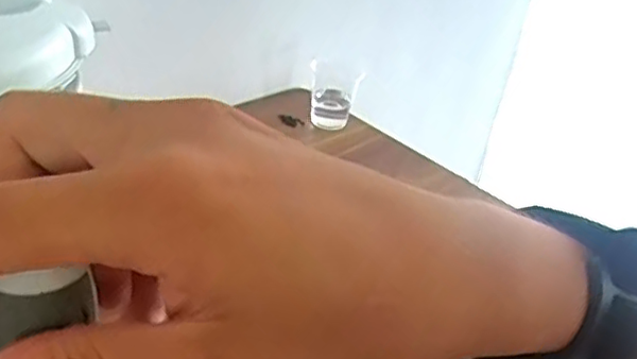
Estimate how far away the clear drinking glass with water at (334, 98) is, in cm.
87.4
